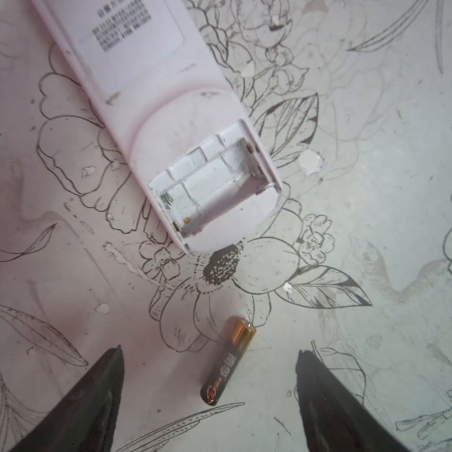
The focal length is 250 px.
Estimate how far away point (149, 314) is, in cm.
13.5
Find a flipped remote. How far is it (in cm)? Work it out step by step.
Pixel: (173, 117)
Opposite edges: (110, 135), (220, 70)
Span in pixels = sqrt((220 - 110)^2 + (135 - 70)^2) = 128 px
Actual span: about 5.4 cm
Depth = focal length * actual span / span in pixels = 250 * 5.4 / 128 = 10.5 cm
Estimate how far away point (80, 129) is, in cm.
12.6
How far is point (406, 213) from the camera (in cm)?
13.3
